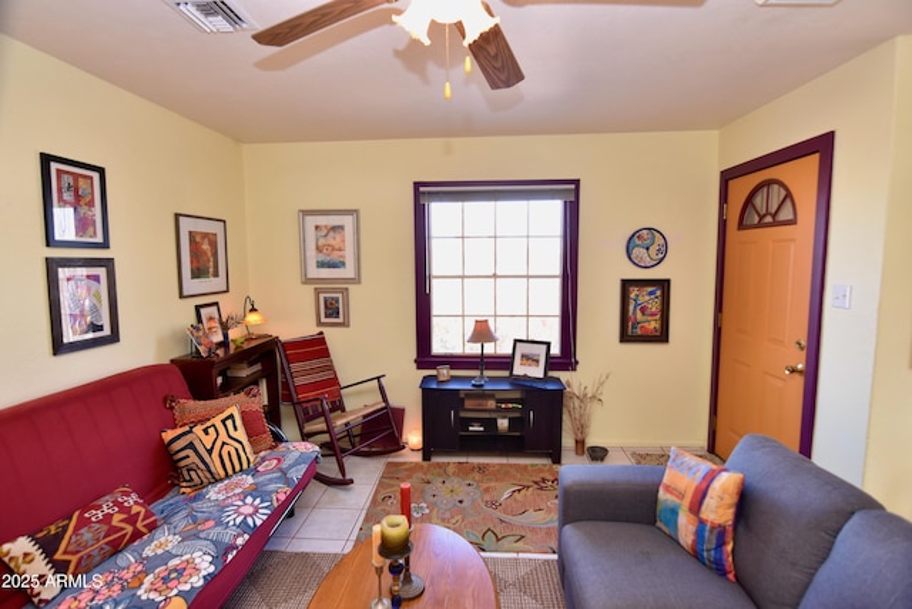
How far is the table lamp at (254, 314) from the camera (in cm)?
304.5
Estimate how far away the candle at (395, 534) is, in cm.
128.8
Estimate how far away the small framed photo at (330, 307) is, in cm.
349.4
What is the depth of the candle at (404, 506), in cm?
140.7
